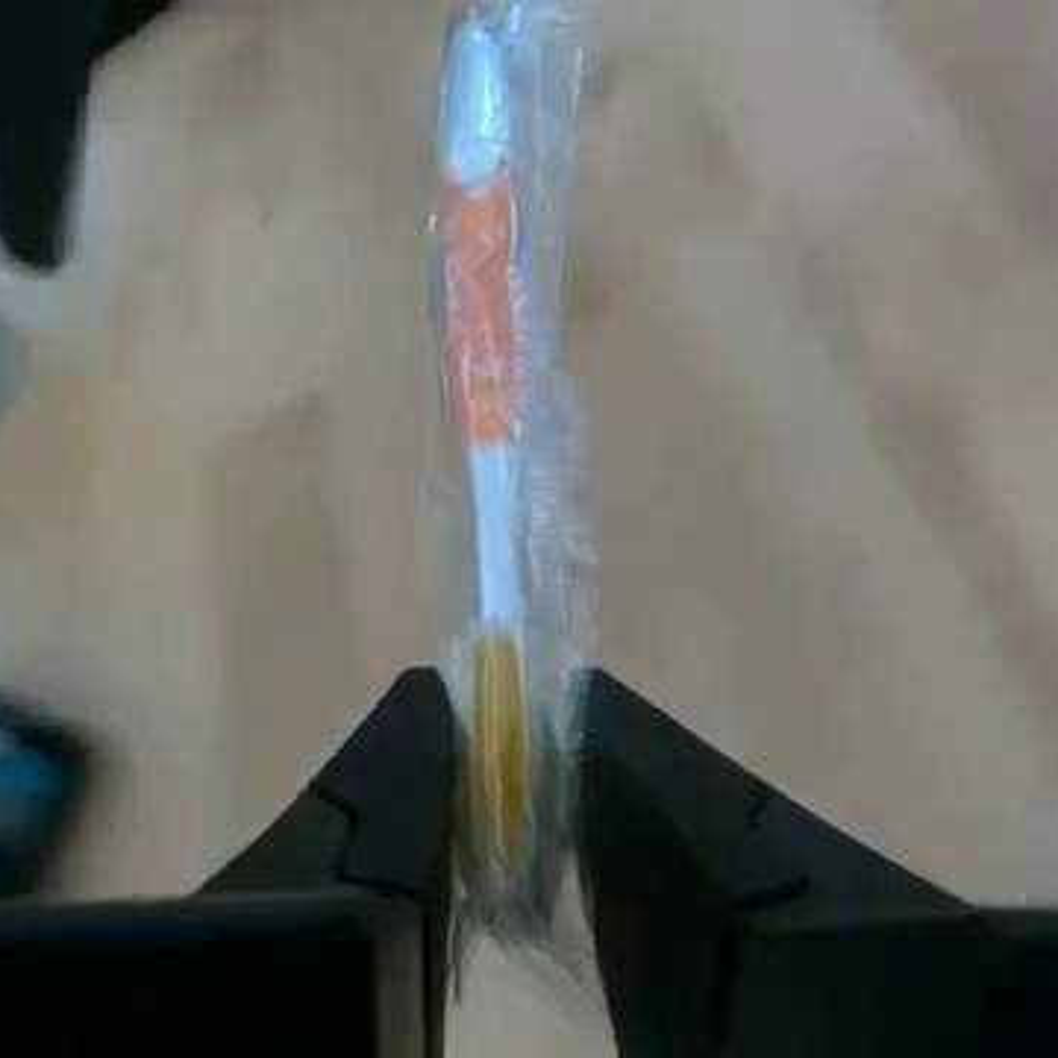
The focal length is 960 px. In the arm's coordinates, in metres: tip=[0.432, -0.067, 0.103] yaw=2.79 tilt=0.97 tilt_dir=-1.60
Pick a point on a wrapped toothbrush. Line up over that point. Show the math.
Wrapped toothbrush: at (495, 706)
Spot straight below the gripper: (701, 884)
Offset right in the image: about 0.002 m
Offset up in the image: about -0.006 m (as if seen from straight overhead; perspective puts the point's pixel above the landing spot)
Image right, in the arm's axes = (cos(yaw), sin(yaw)) = (cos(2.79), sin(2.79)) = (-0.939, 0.344)
Image up, in the arm's axes = (-sin(yaw), cos(yaw)) = (-0.344, -0.939)
Move = offset right * image right + offset up * image up = 0.002 * (-0.939, 0.344) + (-0.006) * (-0.344, -0.939) = (0.000, 0.006) m
New position = tip + move = (0.432, -0.067) + (0.000, 0.006) = (0.432, -0.061) m
Length of the move = sqrt(0.000^2 + 0.006^2) = 0.006 m
Lined up before moving (within 0.02 m)? 0.006 < 0.02, so yes
